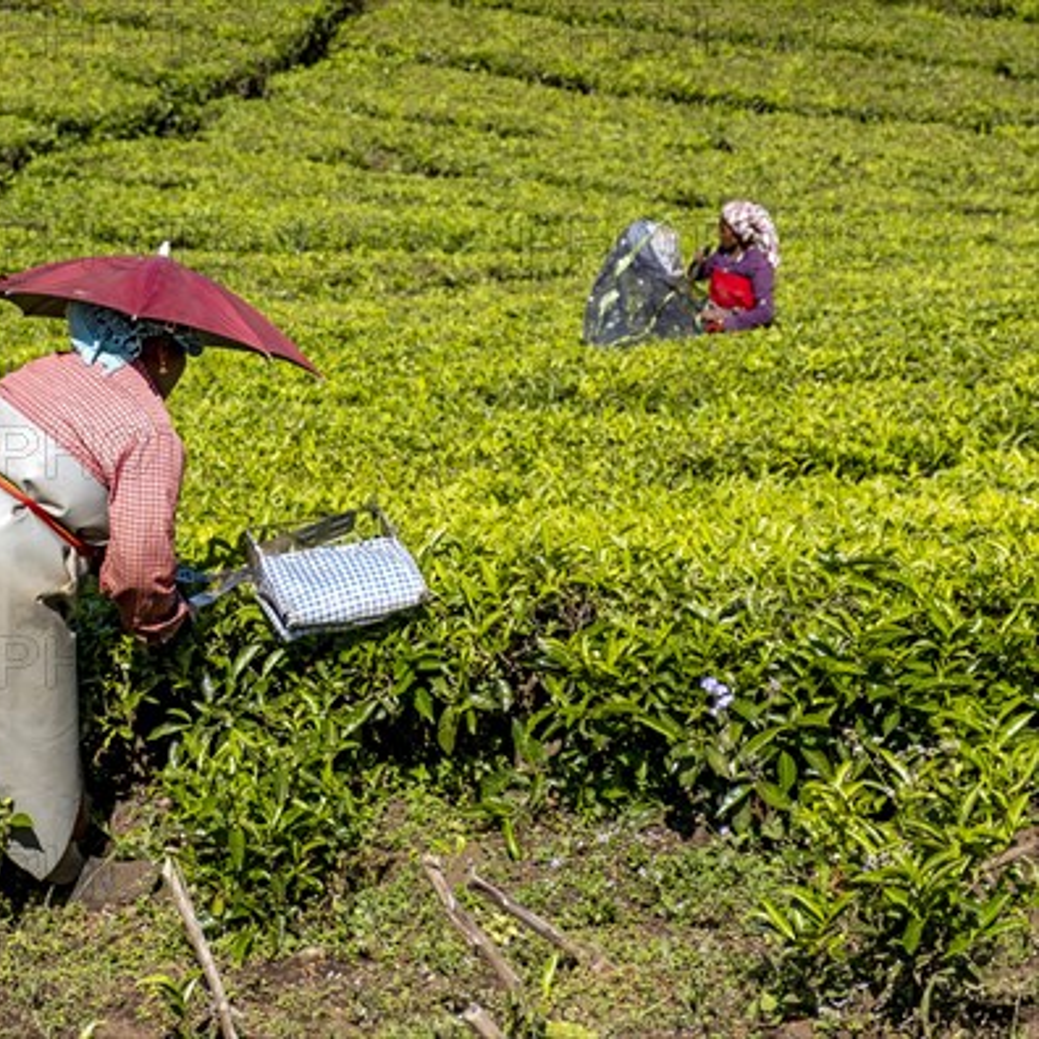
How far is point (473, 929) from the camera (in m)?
4.836
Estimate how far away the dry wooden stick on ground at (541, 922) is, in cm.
493.8
